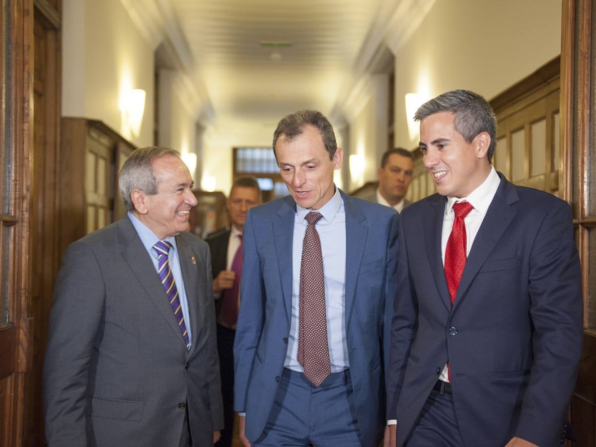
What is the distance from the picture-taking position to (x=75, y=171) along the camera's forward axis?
18.7 ft

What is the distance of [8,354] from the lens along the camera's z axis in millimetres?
2360

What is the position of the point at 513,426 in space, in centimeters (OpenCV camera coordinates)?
(68, 64, 205)

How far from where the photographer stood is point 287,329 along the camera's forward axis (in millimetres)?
2465

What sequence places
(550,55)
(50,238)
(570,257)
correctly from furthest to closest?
(50,238), (550,55), (570,257)

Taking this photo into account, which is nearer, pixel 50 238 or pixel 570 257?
pixel 570 257

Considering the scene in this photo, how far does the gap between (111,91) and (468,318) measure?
226 inches

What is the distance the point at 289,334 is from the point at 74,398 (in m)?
0.81

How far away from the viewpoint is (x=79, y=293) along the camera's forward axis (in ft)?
7.80

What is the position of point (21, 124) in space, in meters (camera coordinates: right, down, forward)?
(-1.04, -0.37, 2.45)

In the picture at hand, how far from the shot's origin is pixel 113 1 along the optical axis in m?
7.04

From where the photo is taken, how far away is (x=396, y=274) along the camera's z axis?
2.59m

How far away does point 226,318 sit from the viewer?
406 cm

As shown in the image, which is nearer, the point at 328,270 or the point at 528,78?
the point at 328,270

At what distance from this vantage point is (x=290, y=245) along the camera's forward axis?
8.42 feet

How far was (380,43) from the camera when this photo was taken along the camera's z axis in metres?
9.70

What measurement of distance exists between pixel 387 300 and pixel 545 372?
0.77 meters

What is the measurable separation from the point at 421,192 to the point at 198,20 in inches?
158

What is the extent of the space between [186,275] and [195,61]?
9545 millimetres

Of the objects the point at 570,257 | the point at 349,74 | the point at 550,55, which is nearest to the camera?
the point at 570,257

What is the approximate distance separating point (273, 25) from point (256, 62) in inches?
93.7

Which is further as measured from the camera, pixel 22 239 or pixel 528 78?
pixel 528 78

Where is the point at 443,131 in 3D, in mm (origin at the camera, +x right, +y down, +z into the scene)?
(495, -313, 2203)
